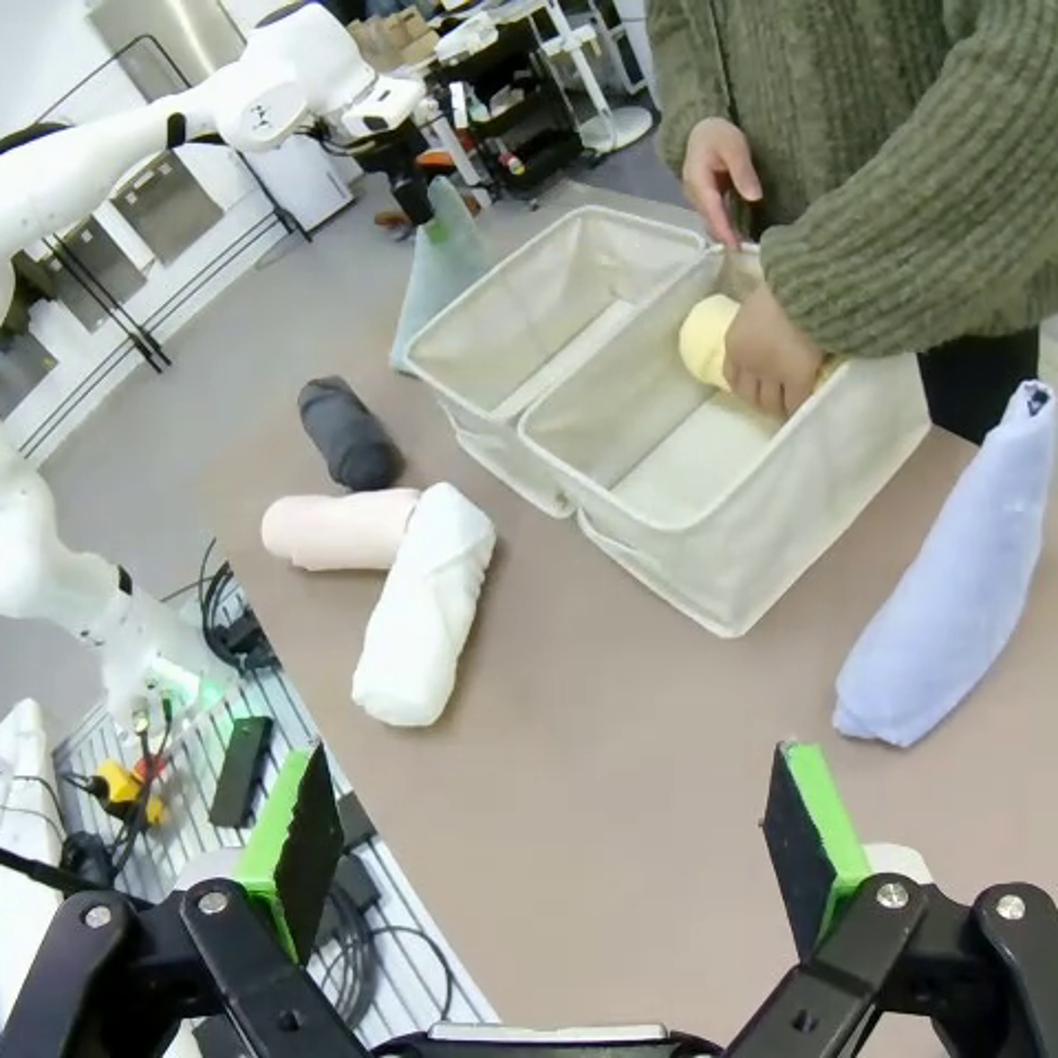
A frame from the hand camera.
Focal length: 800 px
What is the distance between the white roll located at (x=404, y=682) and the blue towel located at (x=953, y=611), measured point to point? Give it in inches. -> 16.7 inches
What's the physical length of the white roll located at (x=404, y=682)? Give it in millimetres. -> 223 millimetres
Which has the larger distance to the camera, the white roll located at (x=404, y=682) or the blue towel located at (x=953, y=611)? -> The white roll
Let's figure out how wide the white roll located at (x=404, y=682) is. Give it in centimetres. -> 8.4 centimetres
